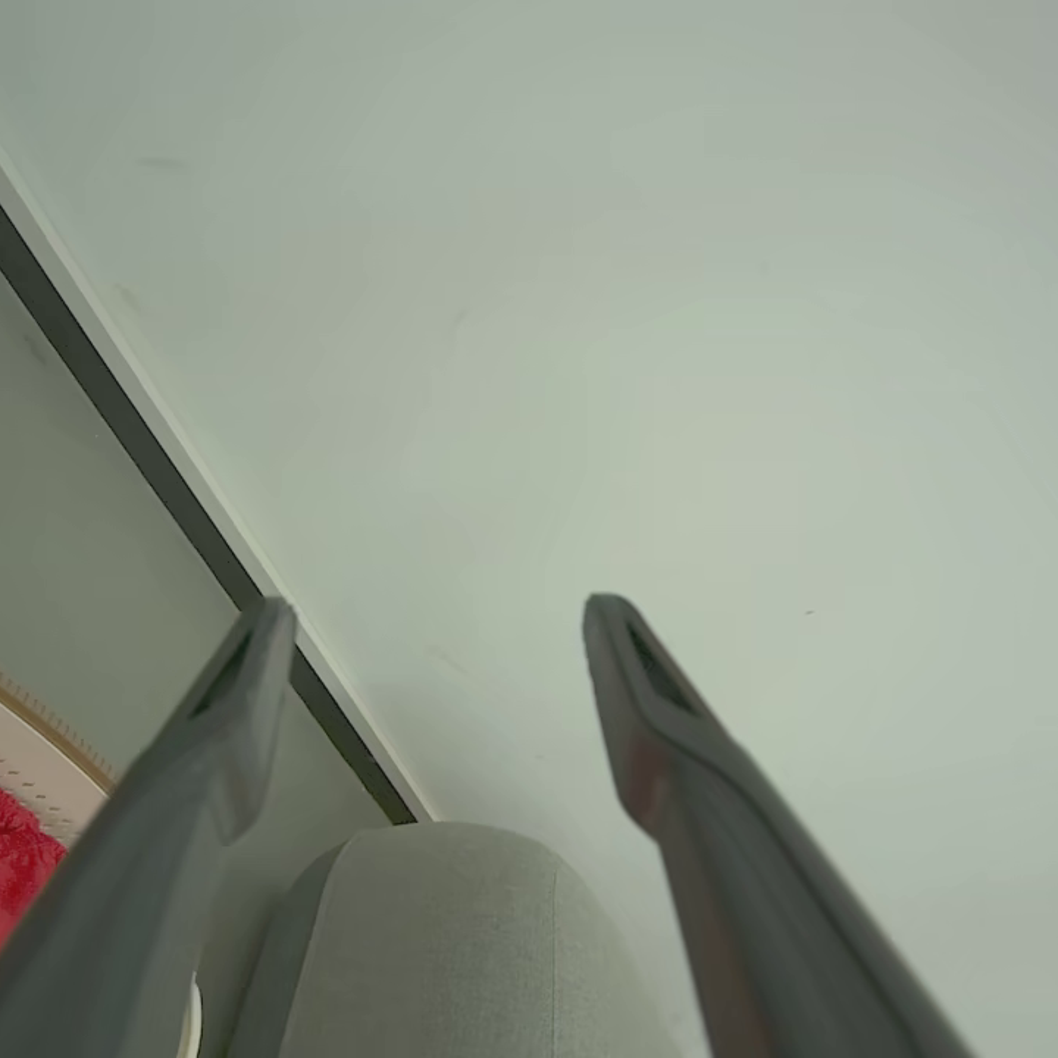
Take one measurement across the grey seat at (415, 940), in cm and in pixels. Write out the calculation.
Physical size: about 33.7 cm
Endpoints: (263, 940), (620, 940)
Size in pixels = 620 - 263 = 357 px
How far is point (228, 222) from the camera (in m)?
0.60
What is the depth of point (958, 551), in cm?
67.7
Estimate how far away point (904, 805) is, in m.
0.89
